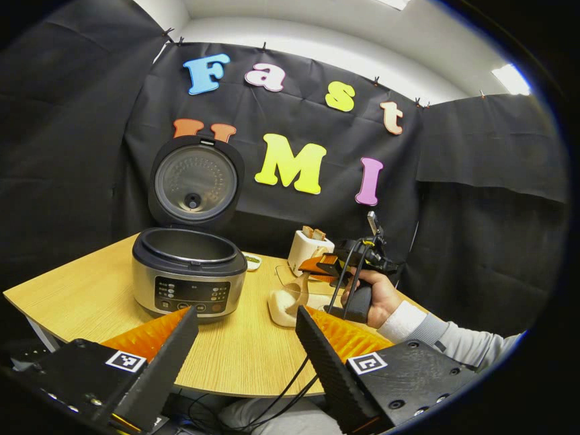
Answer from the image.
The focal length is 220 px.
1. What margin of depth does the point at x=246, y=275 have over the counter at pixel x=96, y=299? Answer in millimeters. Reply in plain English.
The additional distance from the camera to the point at x=246, y=275, beyond the counter at pixel x=96, y=299, is 420 mm.
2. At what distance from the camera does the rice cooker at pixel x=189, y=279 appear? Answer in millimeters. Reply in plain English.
The camera is separated from the rice cooker at pixel x=189, y=279 by 306 mm.
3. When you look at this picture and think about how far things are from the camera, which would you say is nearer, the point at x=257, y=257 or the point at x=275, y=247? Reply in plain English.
Of the point at x=257, y=257 and the point at x=275, y=247, the camera is closer to the point at x=257, y=257.
